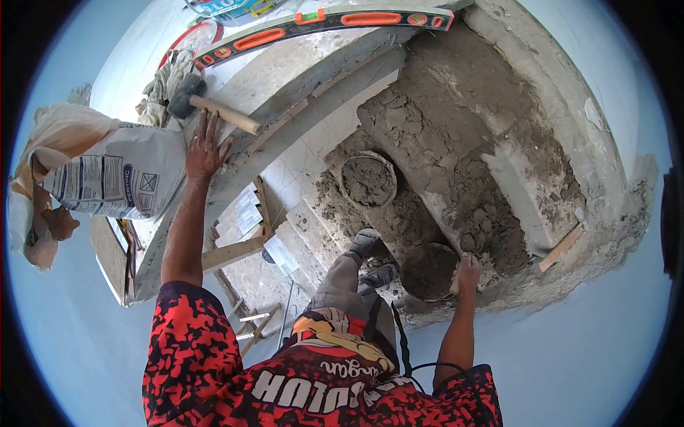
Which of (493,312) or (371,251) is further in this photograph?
(371,251)

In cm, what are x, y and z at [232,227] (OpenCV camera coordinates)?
(-162.8, 6.6, 296.6)

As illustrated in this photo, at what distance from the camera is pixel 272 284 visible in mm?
2485

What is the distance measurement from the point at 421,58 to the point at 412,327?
3.465 feet

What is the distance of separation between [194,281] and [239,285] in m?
2.724

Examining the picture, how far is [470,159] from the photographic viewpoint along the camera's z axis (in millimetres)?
683

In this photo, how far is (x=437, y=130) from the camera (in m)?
0.690

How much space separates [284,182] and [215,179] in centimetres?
310.4

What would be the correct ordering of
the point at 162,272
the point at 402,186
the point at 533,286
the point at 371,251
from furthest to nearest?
the point at 371,251
the point at 402,186
the point at 533,286
the point at 162,272

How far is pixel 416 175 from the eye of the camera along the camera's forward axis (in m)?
0.737

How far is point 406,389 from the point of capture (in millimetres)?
222

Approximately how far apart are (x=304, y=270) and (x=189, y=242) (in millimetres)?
1664

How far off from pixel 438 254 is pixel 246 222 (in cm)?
254.2

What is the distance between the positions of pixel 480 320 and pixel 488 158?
557 mm

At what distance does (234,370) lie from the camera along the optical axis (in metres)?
0.189

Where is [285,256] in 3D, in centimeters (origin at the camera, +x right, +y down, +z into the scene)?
(-56.1, 33.9, 212.4)

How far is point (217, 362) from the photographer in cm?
17.0

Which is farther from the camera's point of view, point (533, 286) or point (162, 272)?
point (533, 286)

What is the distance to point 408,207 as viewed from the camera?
0.976 meters

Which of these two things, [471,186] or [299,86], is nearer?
[299,86]

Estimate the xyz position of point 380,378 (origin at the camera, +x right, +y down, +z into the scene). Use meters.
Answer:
(0.068, 0.276, 0.312)

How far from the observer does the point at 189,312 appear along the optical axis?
0.199m

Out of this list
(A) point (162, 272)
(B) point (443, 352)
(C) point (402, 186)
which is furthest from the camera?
(C) point (402, 186)
